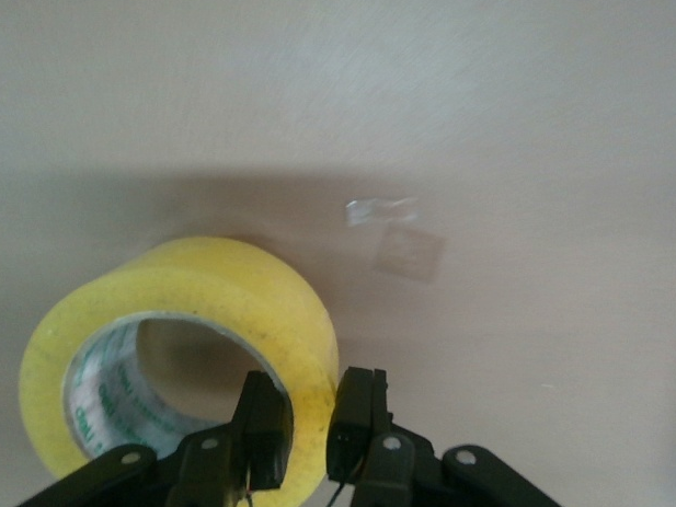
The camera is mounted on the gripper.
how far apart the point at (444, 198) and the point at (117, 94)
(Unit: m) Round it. 0.15
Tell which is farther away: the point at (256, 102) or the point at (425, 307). point at (425, 307)
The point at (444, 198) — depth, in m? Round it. 0.19
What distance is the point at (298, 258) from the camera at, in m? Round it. 0.20
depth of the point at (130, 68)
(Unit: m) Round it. 0.18
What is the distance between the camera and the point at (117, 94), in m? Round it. 0.18
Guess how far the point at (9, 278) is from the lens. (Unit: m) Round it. 0.20
